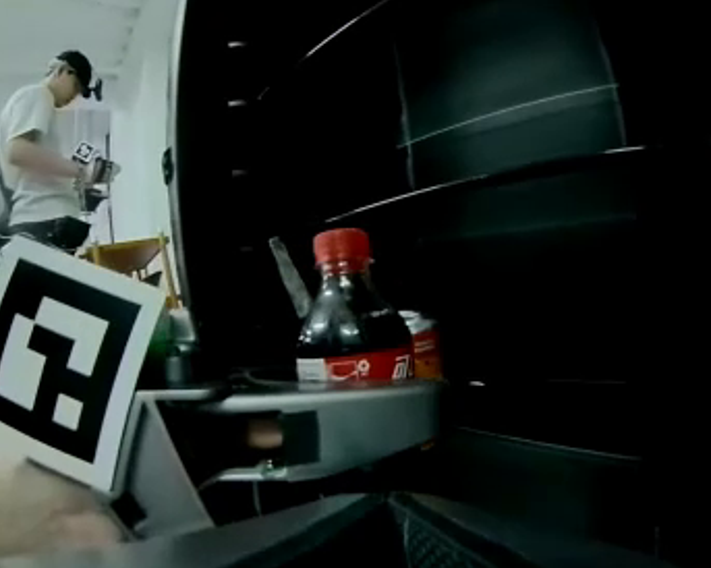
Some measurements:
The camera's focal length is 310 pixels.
In this image, the bottle @ (340,332) is behind point (127,436) by roughly 2.6 in.
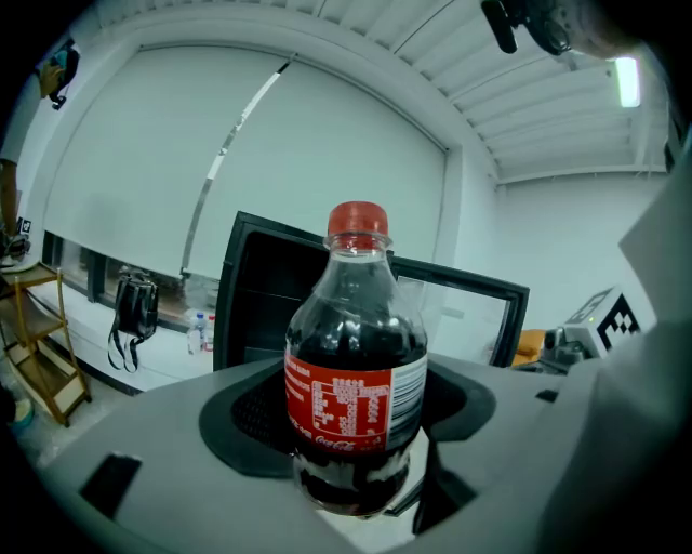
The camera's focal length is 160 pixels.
In this image, the black fridge @ (270,313) is behind the bottle @ (355,368) by roughly 21.9 in.
